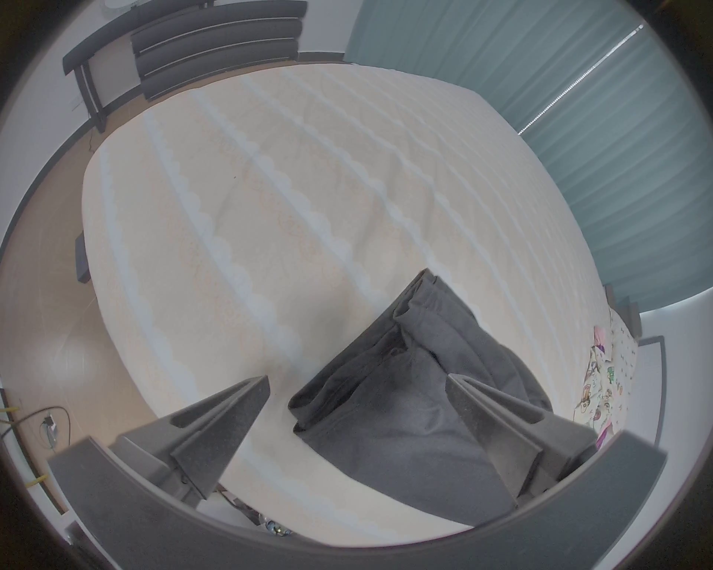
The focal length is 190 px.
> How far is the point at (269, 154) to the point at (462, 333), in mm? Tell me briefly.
The 3D distance between the point at (269, 154) and the point at (462, 333) comes to 261 mm.
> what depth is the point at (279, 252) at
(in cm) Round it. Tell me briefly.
From the lens, the point at (279, 252) is about 14 cm away.
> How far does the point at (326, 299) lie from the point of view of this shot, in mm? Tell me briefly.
The distance from the camera to the point at (326, 299) is 145 mm.
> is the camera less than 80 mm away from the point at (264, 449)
no
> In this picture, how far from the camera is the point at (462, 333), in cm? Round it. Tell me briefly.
The camera is separated from the point at (462, 333) by 17 cm.
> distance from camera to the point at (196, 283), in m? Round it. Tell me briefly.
Looking through the camera, the point at (196, 283) is about 0.12 m away.
